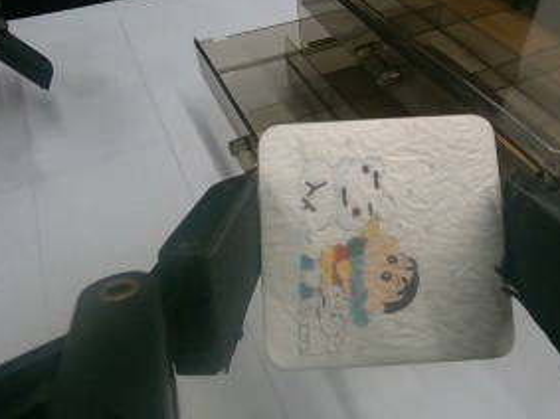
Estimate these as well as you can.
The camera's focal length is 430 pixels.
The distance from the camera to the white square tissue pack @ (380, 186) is 9.0 centimeters.
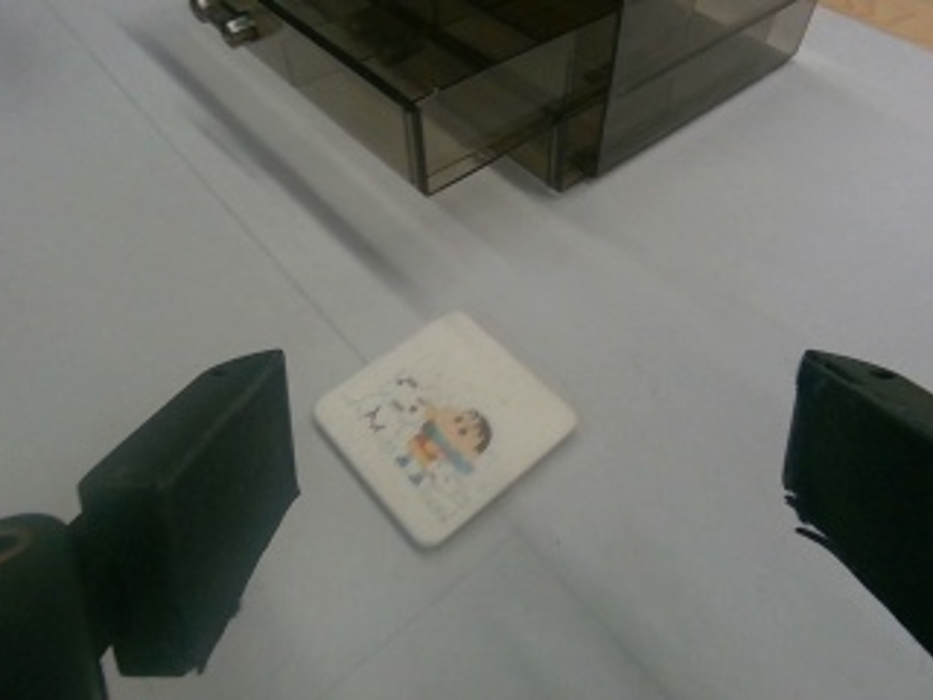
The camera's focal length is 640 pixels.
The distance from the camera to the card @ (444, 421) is 18.1 centimeters.
